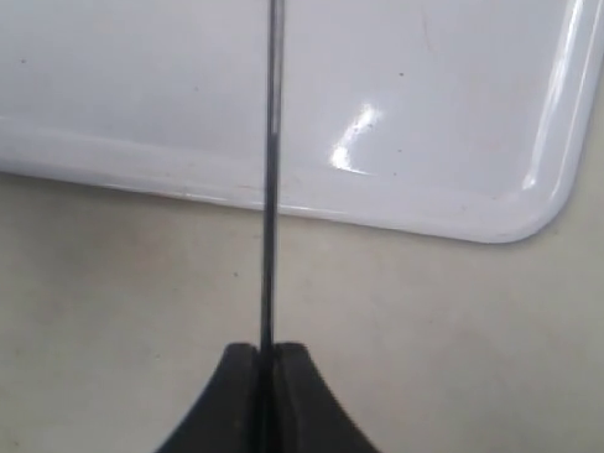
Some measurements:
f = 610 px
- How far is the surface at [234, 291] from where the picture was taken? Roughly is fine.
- 25 cm or so.
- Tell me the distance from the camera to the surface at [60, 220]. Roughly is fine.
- It's 23 cm away.
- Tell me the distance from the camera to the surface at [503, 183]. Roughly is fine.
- 26 cm or so.
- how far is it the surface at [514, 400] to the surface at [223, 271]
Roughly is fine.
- It comes to 15 cm.
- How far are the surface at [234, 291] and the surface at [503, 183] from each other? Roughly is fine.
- Somewhere around 12 cm.
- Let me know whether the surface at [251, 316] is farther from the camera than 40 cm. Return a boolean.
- False
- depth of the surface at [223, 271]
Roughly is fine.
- About 25 cm.
